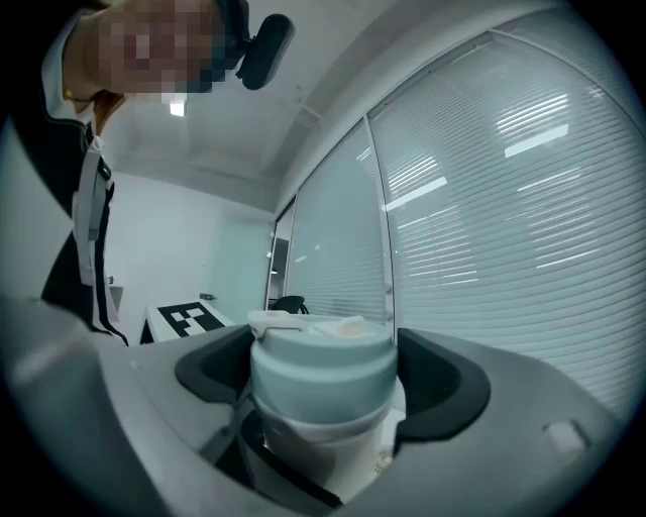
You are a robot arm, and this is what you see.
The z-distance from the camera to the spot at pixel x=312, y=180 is 1.479 metres.
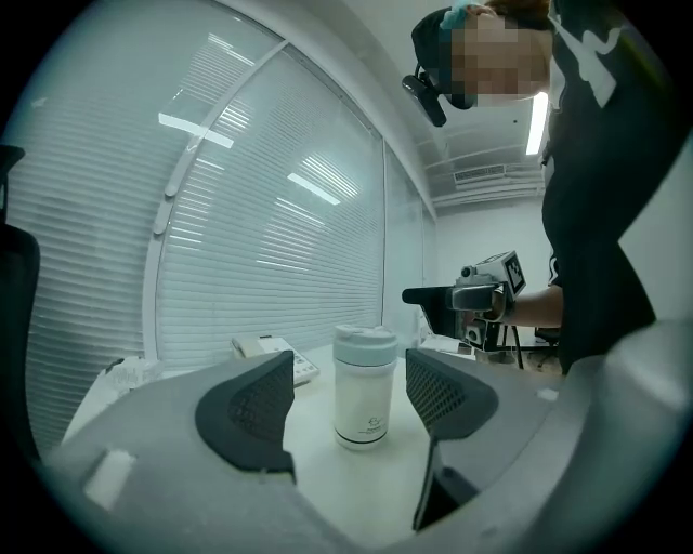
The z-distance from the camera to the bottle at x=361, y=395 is 0.176 metres.
